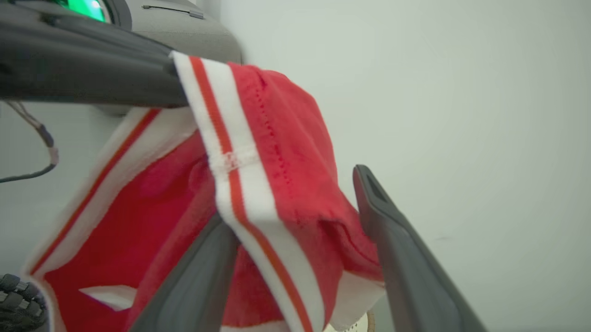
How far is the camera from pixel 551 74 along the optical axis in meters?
0.242
